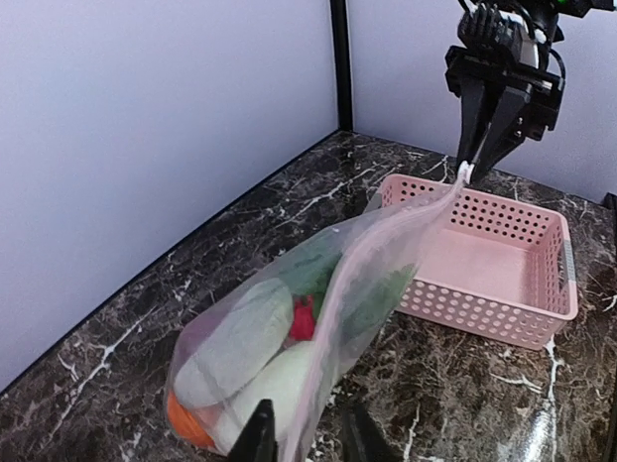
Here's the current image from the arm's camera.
Q1. The point at (289, 120) and the point at (50, 92): which is further from the camera?
A1. the point at (289, 120)

Q2. Depth of the point at (245, 22) from the viewer? Roughly is fine.
A2. 0.56 m

Q3. Of the point at (411, 454) and the point at (166, 370), which is a longer way from the camera?
A3. the point at (166, 370)

